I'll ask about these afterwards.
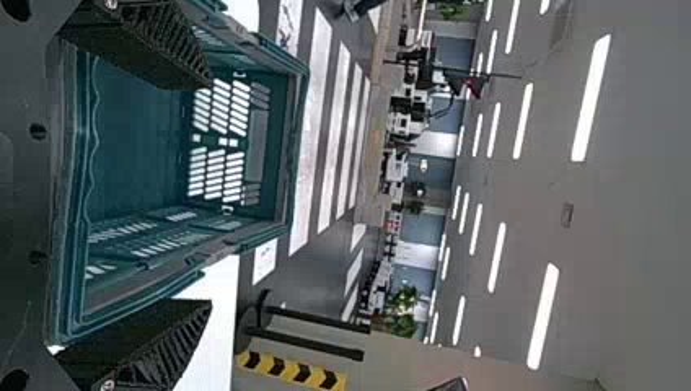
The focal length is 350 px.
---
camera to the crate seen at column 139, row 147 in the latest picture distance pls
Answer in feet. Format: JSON {"answer_ft": 1.3}
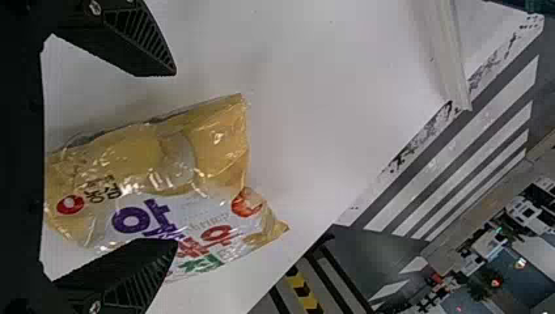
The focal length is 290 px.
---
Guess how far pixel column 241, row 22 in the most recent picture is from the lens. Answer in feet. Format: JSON {"answer_ft": 0.8}
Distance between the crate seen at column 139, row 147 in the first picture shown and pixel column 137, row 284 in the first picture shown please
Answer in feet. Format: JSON {"answer_ft": 0.7}
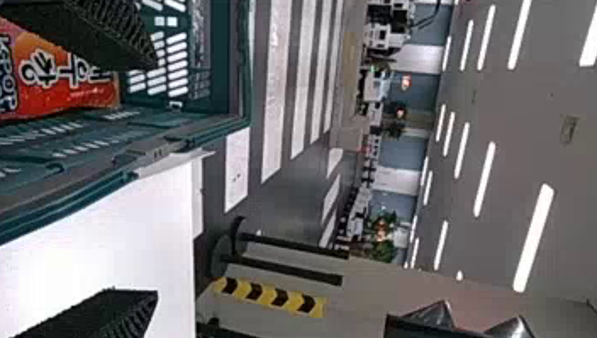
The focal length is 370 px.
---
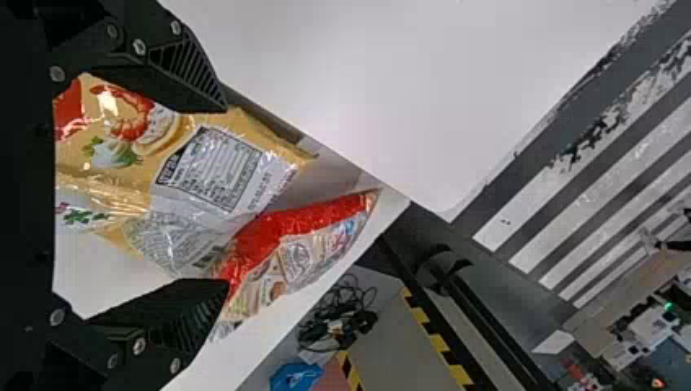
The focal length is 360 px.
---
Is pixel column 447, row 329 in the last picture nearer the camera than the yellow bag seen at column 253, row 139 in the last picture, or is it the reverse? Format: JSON {"answer": "yellow bag seen at column 253, row 139 in the last picture"}
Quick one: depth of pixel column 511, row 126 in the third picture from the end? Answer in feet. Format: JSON {"answer_ft": 11.2}
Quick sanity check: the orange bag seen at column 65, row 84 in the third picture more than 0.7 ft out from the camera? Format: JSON {"answer": true}
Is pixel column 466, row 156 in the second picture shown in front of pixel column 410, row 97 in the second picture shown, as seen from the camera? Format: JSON {"answer": false}
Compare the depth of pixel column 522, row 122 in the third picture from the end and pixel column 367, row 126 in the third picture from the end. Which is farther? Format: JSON {"answer": "pixel column 522, row 122 in the third picture from the end"}
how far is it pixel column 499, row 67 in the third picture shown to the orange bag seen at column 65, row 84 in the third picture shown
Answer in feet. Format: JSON {"answer_ft": 24.0}
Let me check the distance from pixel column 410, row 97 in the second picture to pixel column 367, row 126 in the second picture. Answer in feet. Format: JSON {"answer_ft": 0.3}
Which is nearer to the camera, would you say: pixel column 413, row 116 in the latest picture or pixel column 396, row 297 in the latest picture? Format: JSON {"answer": "pixel column 413, row 116 in the latest picture"}
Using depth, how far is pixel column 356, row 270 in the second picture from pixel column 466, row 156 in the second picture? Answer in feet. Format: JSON {"answer_ft": 6.9}
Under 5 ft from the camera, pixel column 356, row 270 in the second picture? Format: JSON {"answer": false}
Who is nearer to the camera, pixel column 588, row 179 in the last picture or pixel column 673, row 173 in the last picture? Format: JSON {"answer": "pixel column 588, row 179 in the last picture"}
